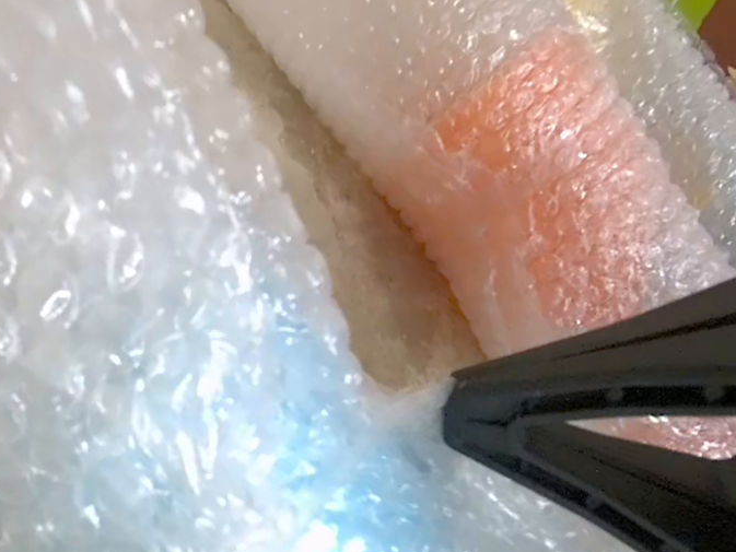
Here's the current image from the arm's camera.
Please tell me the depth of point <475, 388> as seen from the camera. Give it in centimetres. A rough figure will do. 17 cm
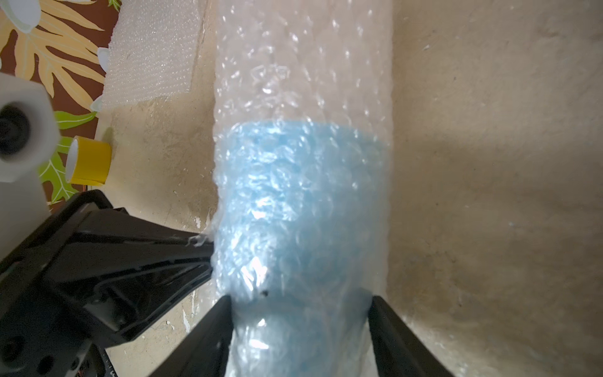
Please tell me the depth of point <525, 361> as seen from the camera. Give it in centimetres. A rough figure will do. 10 cm
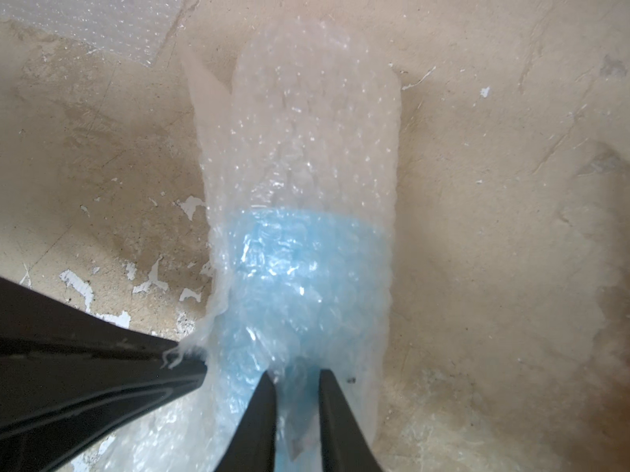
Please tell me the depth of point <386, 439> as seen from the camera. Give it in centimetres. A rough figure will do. 16 cm
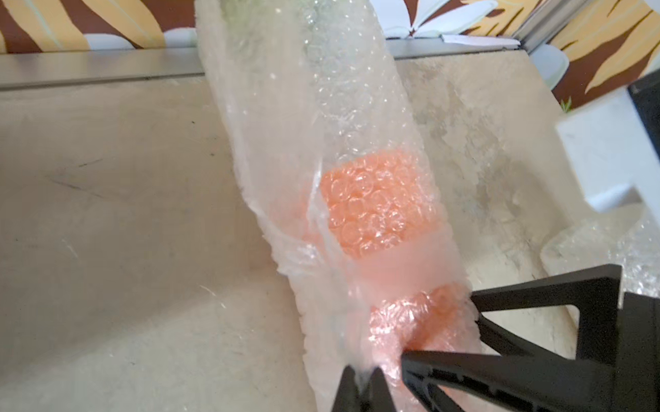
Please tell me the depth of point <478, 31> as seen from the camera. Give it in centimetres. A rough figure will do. 42 cm
